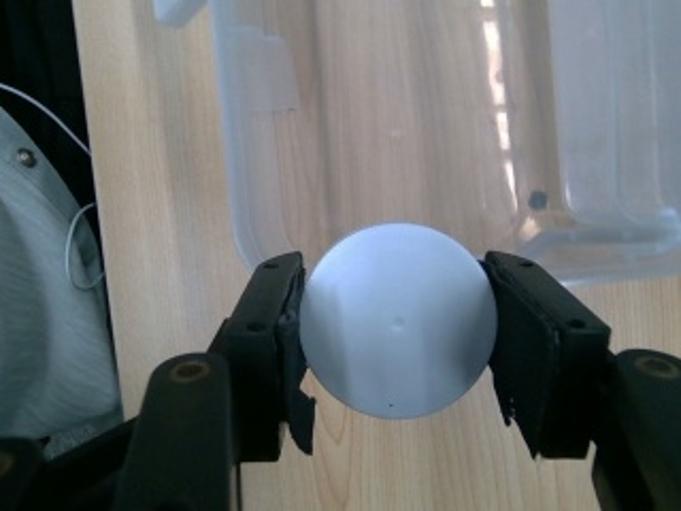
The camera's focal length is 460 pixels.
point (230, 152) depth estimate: 10.2 inches
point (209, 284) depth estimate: 10.3 inches
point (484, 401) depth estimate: 10.6 inches
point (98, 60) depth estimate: 10.1 inches
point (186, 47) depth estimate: 10.1 inches
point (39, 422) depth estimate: 13.6 inches
